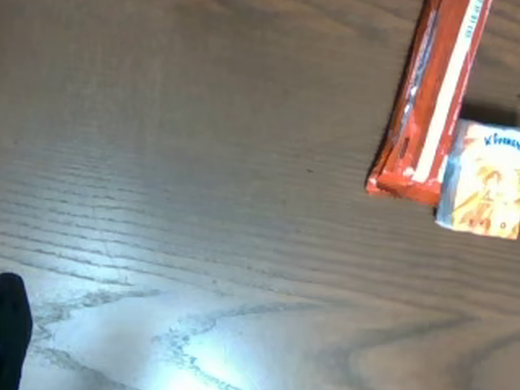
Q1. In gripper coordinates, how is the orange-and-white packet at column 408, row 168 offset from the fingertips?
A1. Move 8.8 centimeters to the right, 11.1 centimeters down and 22.8 centimeters forward.

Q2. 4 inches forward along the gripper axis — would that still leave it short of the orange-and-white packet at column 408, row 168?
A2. Yes.

